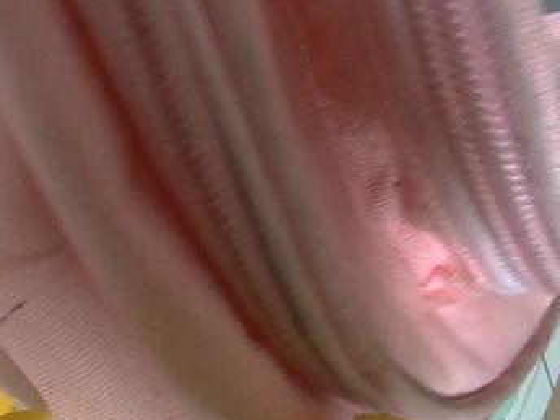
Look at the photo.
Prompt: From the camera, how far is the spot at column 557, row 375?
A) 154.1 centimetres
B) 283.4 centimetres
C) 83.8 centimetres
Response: C

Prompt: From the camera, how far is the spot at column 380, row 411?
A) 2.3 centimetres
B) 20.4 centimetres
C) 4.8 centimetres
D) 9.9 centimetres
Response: D

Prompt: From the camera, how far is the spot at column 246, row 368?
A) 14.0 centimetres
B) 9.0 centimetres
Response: B

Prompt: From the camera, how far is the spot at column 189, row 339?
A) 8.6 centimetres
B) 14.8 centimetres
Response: A

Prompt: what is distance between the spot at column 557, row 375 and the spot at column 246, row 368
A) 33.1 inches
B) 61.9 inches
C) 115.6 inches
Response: A

